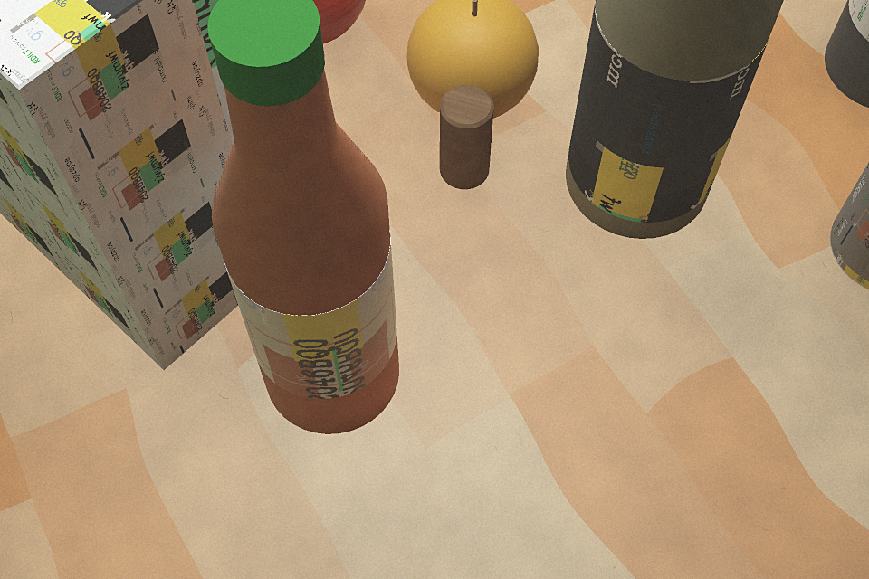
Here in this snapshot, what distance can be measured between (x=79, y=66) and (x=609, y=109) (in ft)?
0.725

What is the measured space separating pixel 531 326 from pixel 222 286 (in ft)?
0.459

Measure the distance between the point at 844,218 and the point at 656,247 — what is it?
3.33 inches

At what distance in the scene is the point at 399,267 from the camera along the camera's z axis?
0.537 metres

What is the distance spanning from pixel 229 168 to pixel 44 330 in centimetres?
20.3

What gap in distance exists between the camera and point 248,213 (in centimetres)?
36.2

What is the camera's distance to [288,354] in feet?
1.405

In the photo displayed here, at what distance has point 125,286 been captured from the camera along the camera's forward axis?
1.457 feet

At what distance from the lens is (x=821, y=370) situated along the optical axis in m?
0.513

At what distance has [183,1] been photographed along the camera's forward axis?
364 millimetres

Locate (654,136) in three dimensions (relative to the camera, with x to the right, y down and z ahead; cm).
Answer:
(9.1, -6.3, 47.3)

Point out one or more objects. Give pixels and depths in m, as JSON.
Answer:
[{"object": "cylinder", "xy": [465, 136], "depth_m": 0.517}]

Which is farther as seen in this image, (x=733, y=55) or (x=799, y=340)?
(x=799, y=340)

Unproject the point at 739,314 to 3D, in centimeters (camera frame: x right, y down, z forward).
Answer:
(14.0, 1.1, 52.6)

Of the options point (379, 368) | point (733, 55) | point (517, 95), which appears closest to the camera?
point (733, 55)

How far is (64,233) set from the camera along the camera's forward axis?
1.485 feet

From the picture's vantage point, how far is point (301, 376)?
445 mm

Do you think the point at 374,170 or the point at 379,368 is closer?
the point at 374,170
